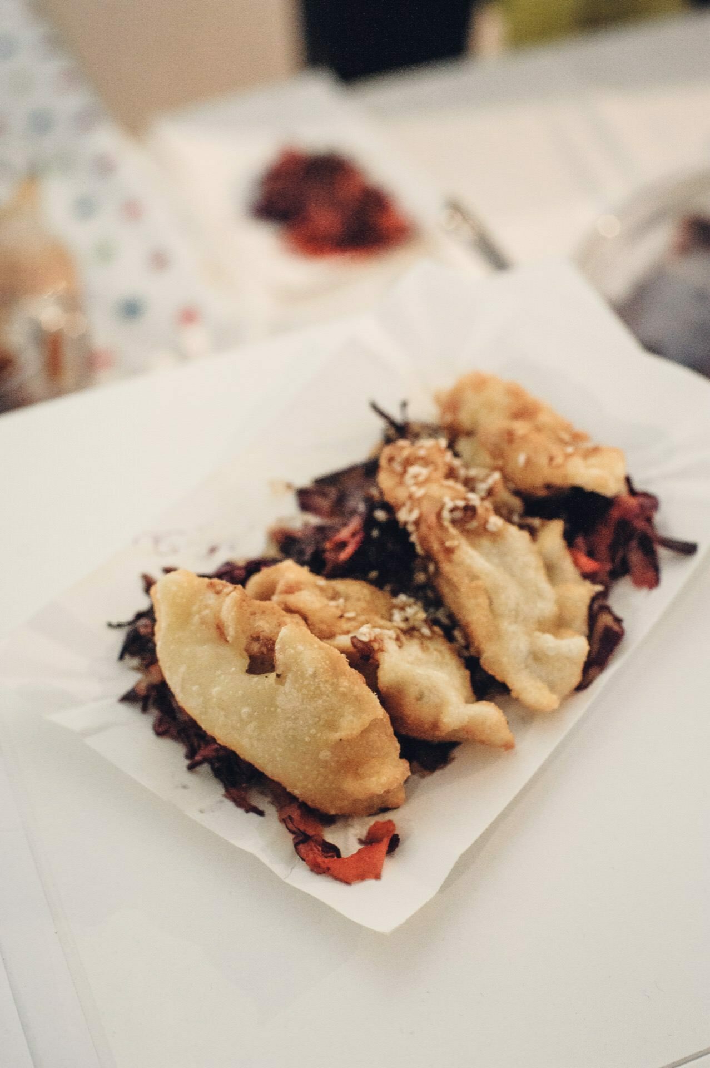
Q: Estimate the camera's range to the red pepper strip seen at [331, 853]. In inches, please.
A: Roughly 12 inches.
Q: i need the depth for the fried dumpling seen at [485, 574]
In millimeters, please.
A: Roughly 321 millimeters.
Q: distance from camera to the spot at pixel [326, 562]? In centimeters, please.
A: Roughly 34 centimeters.
